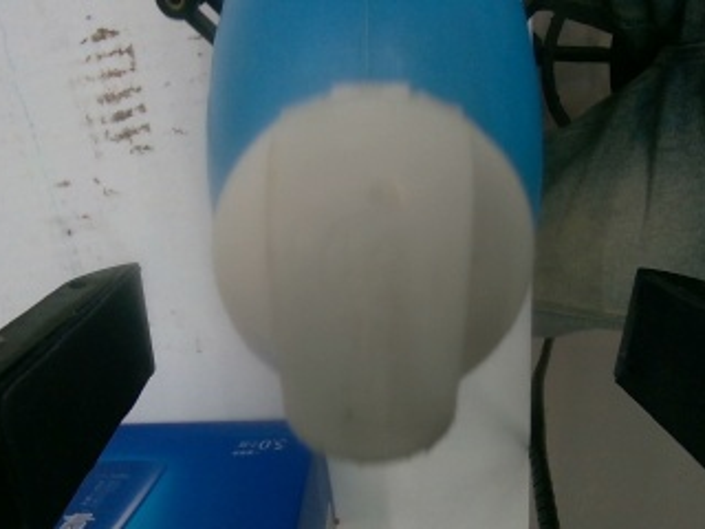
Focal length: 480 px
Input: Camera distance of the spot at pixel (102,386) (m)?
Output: 0.077 m.
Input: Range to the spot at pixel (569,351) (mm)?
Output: 1090 mm.
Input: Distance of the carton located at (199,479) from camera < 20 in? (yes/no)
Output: Yes.
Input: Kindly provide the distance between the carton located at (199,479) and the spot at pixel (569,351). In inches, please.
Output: 39.2 in.
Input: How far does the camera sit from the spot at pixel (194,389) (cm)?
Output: 33.5 cm.
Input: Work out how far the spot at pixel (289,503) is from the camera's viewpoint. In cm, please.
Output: 25.8 cm.
